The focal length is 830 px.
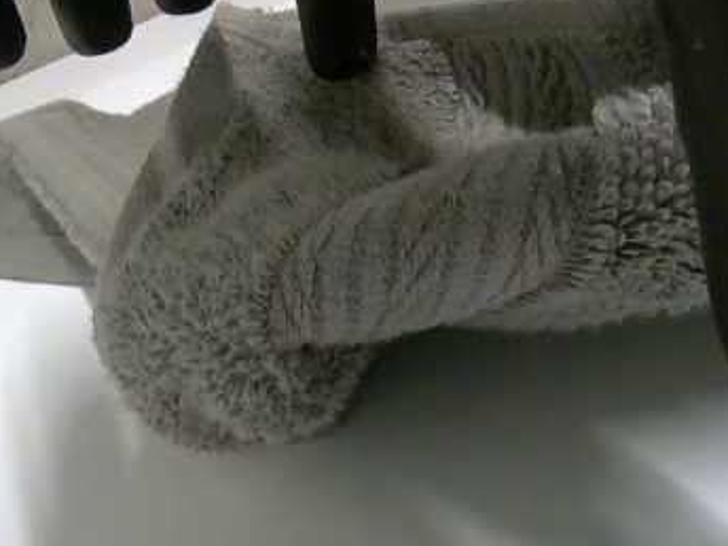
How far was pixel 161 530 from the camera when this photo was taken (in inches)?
6.42

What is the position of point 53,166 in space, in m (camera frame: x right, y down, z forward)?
(-0.108, -0.037, 0.284)

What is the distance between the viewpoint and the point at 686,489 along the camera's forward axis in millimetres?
133

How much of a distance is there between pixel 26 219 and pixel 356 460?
18.4 centimetres

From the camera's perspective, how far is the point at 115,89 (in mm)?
523

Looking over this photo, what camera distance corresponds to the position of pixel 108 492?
0.177 m

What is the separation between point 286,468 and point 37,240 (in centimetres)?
16.2

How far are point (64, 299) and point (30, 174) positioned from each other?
5.6 cm

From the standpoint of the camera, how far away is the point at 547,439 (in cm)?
15.0

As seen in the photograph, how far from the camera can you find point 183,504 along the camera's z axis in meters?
0.167

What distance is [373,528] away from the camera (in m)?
0.147

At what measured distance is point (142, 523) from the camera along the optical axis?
6.53 inches

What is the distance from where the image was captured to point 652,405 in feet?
0.489

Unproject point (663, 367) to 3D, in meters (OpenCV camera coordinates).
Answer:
(0.055, 0.017, 0.155)

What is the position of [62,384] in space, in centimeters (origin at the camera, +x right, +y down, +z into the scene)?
(-8.1, 3.0, 22.0)

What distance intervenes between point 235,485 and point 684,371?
0.089m
